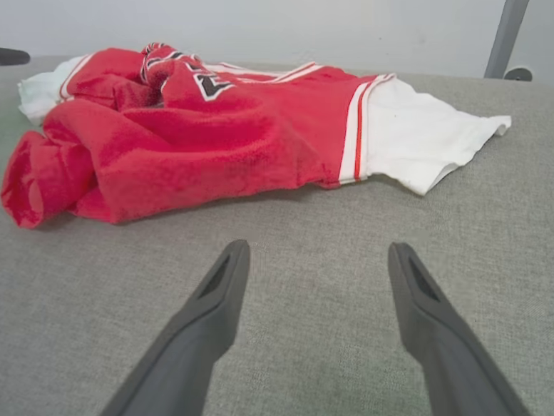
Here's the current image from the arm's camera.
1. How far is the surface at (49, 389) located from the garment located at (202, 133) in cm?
~16.4 centimeters.
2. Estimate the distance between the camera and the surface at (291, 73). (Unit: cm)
~37.1 centimeters.
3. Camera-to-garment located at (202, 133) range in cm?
~23.0 centimeters.
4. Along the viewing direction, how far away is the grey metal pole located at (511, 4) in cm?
~43.2 centimeters.
